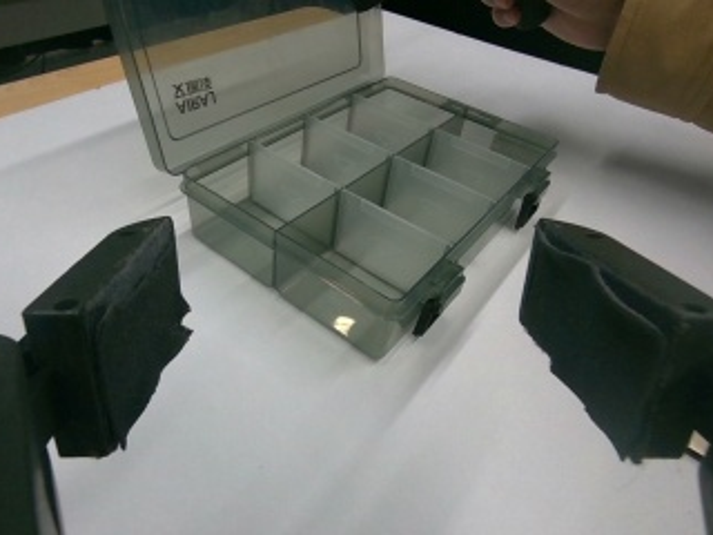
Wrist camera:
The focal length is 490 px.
Prompt: Depth to pixel column 520, row 400, please.
Response: 21.6 centimetres.

Prompt: how far away is pixel column 161, row 255 from the camera in this shot
Response: 9.2 centimetres.

Prompt: What distance separates the tan sleeve seen at column 694, row 56 from the camera?
Response: 31.4 centimetres.

Prompt: How much further from the lens than pixel column 88, row 281 is the box seen at column 382, row 190?
Response: 20.9 centimetres.

Prompt: Give the depth of pixel column 457, row 386 relative to the camera.
Response: 21.7 centimetres.

Prompt: How far back from the lens is pixel column 128, row 183?
Response: 29.2 centimetres.

